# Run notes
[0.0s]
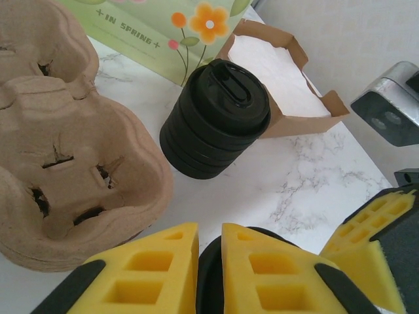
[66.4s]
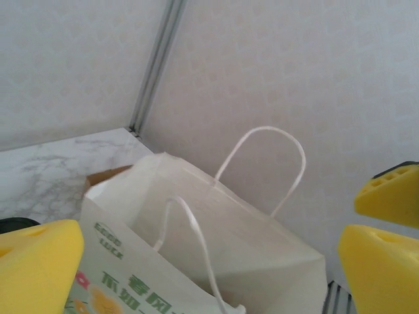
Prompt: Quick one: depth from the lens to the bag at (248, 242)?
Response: 29.9 centimeters

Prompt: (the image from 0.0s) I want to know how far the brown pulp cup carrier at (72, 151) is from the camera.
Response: 19.2 centimeters

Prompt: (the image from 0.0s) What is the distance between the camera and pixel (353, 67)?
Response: 59.1 centimeters

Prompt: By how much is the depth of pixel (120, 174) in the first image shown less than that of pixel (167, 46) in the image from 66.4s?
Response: 52.6 centimeters

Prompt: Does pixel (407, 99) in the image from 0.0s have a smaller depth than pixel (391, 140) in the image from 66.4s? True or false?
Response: True

